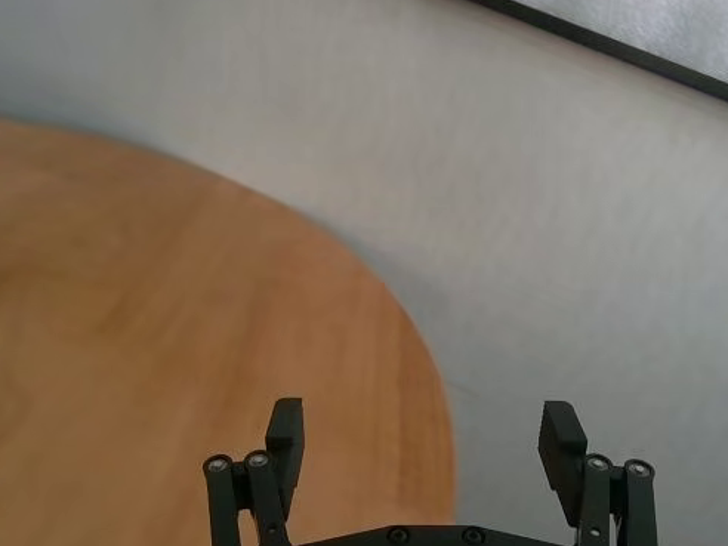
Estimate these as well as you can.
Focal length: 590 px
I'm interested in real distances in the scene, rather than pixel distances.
The direct distance between the point at <671, 98> and the point at <142, 314> works out to 43 cm.
Relative to the camera, the point at <228, 486> sits at a depth of 13 cm.
The vector from the point at <218, 431> to the point at <708, 468> has a length of 50 cm.
